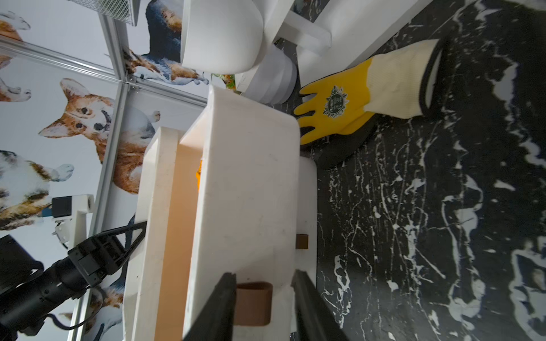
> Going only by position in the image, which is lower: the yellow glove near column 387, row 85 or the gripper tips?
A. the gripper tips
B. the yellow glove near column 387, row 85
A
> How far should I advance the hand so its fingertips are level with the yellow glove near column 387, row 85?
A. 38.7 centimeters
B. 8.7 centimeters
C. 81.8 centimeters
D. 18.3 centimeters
D
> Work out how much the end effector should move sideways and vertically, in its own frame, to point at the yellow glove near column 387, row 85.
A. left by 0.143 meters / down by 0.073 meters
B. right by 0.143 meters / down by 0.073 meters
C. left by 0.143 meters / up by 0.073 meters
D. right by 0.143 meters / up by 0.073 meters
D
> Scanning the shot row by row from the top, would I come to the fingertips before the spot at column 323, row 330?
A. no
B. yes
B
